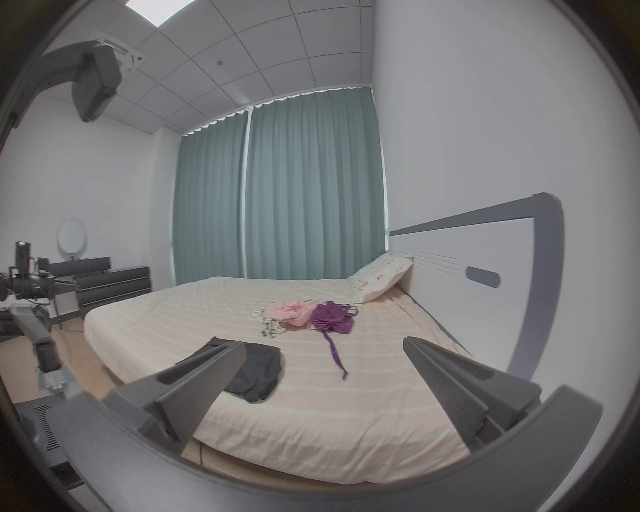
So how far away from us is the spot at pixel (x=243, y=288) in this picture? I need it in cm.
Answer:
142 cm.
What is the depth value of the spot at pixel (x=252, y=288)? I need it in cm.
Answer:
142 cm.
Could you estimate how far the spot at pixel (x=333, y=255) is from the camera? I need it in cm.
Answer:
201 cm.
If you measured from the camera, would the spot at pixel (x=453, y=293) or the spot at pixel (x=359, y=187) be closer?
Answer:
The spot at pixel (x=453, y=293).
Okay, the spot at pixel (x=182, y=199) versus the spot at pixel (x=290, y=168): which one's closer to the camera?
Answer:
The spot at pixel (x=290, y=168).
